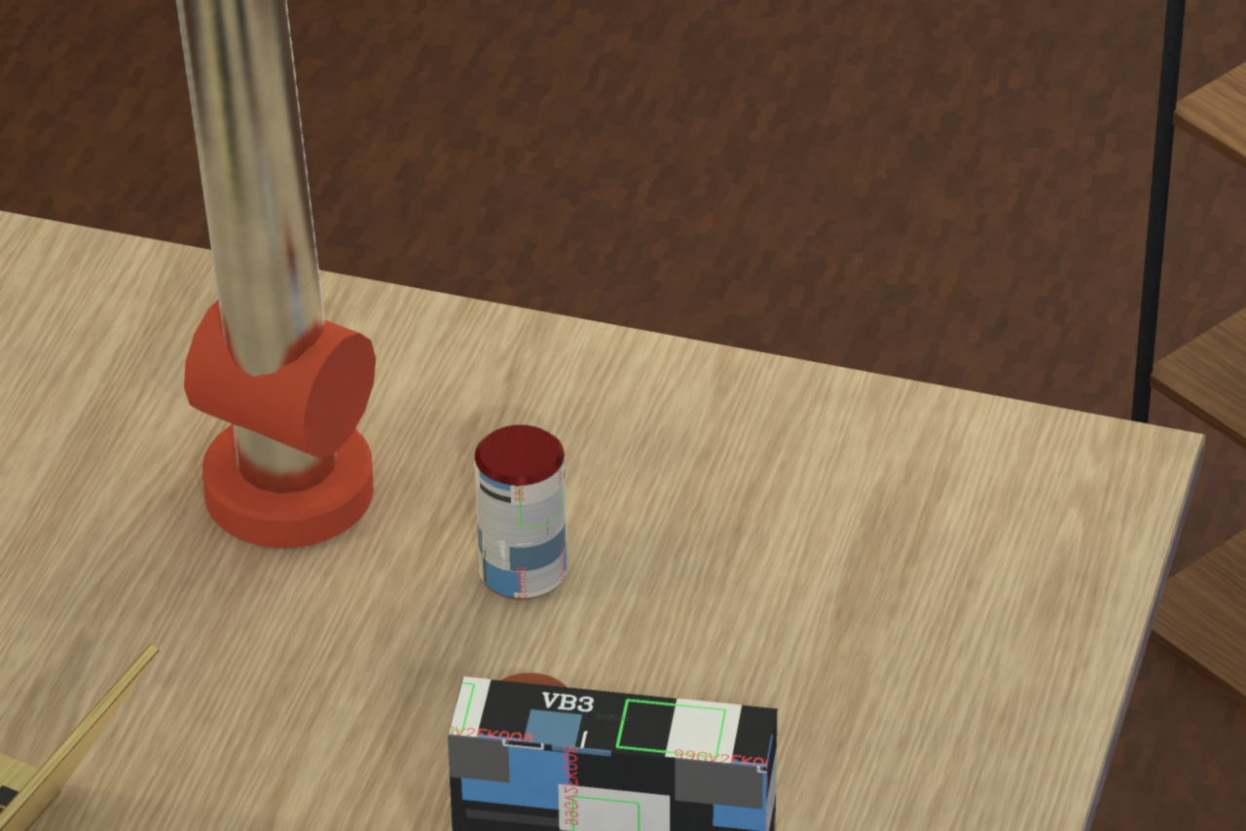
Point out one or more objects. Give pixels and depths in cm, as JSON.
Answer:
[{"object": "can", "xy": [521, 511], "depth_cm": 332.5}]

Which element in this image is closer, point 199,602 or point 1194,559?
point 199,602

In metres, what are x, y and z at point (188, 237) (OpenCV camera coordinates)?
(-0.459, -0.187, 4.805)

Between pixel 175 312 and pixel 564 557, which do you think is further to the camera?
pixel 175 312

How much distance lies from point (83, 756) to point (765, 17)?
209.1 centimetres

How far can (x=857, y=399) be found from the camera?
355.6cm

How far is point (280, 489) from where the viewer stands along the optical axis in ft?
11.236

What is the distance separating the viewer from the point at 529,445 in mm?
3335

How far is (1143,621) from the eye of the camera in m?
3.365

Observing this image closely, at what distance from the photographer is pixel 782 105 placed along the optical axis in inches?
195.66

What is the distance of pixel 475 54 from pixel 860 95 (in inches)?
16.95

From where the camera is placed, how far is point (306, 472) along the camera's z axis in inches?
134.62

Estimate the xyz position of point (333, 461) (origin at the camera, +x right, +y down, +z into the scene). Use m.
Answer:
(-0.219, 0.035, 3.442)

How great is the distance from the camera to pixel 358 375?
3.393 m

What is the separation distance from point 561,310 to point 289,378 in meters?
1.382

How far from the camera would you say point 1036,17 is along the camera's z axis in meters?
5.089

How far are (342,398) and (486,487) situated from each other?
0.458ft

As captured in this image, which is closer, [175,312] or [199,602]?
[199,602]
